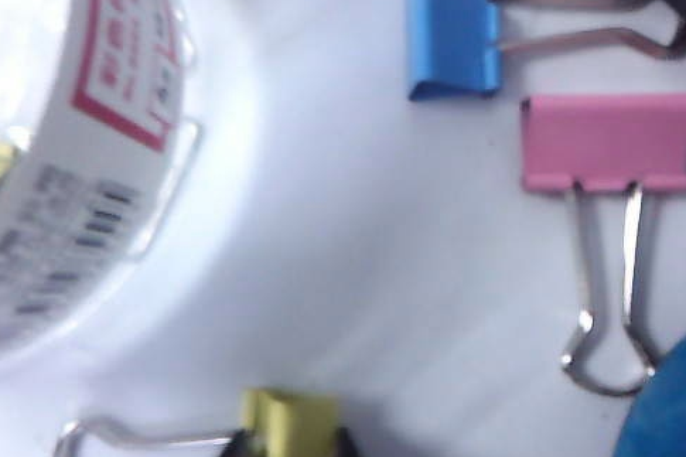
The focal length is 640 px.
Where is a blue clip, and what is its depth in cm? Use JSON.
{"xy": [454, 20], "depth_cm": 10.8}
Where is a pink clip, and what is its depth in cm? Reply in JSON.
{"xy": [599, 142], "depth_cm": 10.4}
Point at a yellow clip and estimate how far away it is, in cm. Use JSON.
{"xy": [294, 425], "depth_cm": 9.1}
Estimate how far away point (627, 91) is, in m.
0.111
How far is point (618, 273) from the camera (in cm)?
10.6
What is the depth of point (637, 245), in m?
0.107
